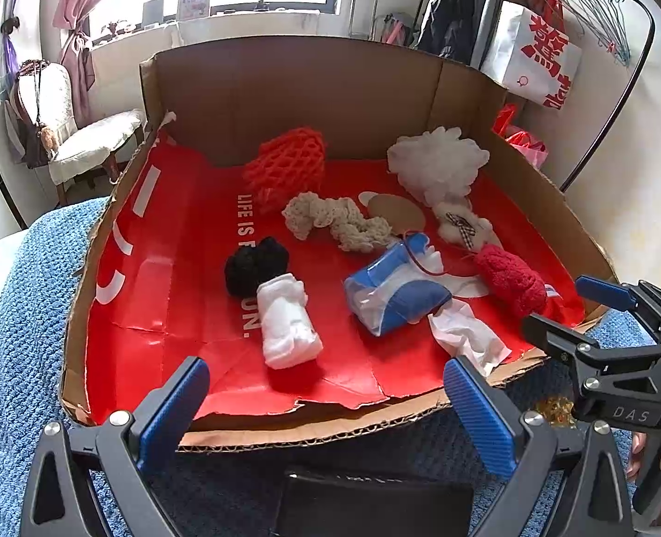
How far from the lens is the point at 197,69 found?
187mm

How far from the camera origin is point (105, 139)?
932mm

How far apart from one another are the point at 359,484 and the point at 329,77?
291 millimetres

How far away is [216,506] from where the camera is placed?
0.098 metres

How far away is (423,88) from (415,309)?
23.4cm

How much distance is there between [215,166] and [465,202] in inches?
10.13

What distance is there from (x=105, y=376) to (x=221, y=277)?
0.104 m

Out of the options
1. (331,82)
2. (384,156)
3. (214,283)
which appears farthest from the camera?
(384,156)

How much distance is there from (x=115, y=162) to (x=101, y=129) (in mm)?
262

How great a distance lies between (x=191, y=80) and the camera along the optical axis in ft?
0.634

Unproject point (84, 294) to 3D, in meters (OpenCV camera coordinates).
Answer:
(-0.116, 0.011, 0.097)

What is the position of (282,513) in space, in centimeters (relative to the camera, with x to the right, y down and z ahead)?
(-1.4, 7.4, 6.2)

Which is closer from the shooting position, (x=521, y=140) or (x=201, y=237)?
(x=201, y=237)

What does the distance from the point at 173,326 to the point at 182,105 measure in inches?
7.99

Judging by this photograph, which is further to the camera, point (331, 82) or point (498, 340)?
point (331, 82)

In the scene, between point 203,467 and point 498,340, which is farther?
point 498,340

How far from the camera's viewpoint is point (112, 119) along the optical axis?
1.084 m

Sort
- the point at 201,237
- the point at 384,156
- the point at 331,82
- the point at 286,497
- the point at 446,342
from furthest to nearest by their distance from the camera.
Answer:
the point at 384,156
the point at 331,82
the point at 201,237
the point at 446,342
the point at 286,497

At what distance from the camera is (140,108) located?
4.043 ft

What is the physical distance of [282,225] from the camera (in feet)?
0.742

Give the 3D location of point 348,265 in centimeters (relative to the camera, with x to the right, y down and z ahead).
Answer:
(1.3, -0.2, 20.6)

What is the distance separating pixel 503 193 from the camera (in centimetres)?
27.1

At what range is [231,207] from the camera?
0.234 m
